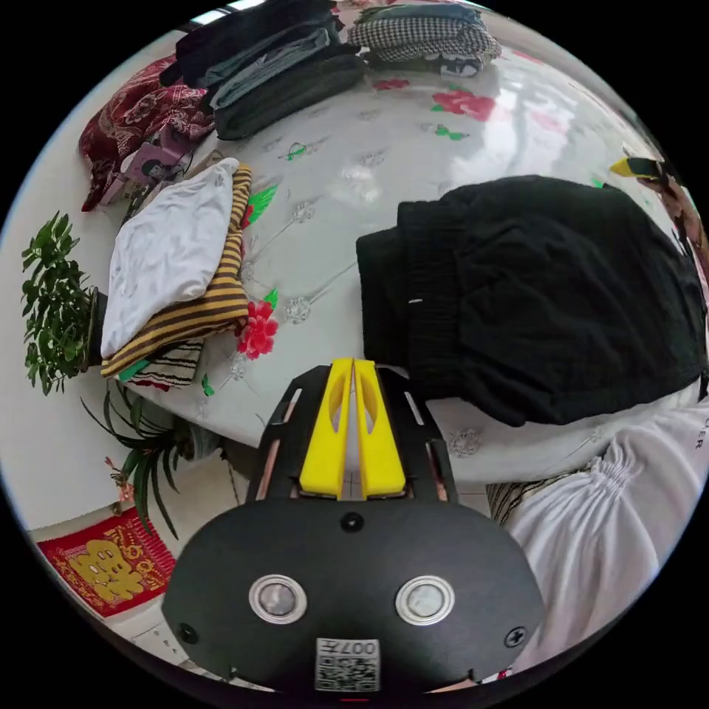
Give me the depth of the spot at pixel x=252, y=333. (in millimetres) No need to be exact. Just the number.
261
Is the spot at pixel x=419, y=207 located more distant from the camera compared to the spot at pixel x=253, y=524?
yes
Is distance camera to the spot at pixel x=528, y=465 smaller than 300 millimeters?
yes
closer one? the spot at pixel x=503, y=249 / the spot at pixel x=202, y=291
spot at pixel x=503, y=249
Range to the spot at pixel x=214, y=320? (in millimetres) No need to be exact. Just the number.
212
